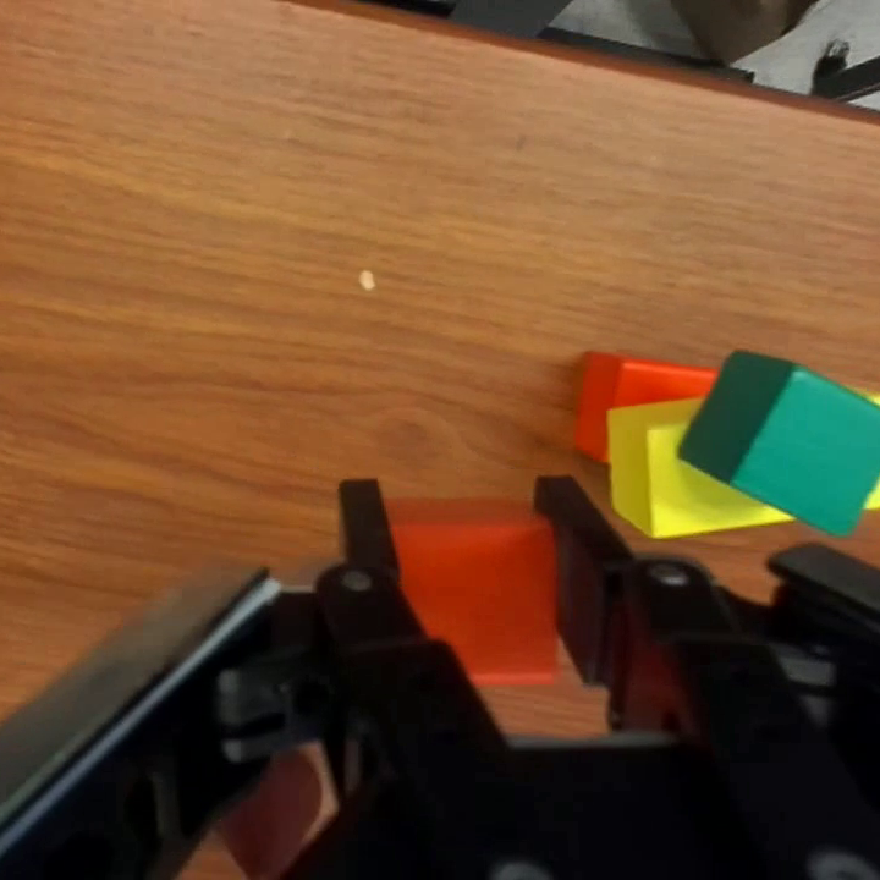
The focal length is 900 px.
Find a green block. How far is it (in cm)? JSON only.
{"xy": [819, 445], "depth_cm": 18.5}
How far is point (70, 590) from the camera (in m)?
0.296
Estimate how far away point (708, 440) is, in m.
0.204
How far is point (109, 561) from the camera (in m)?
0.295
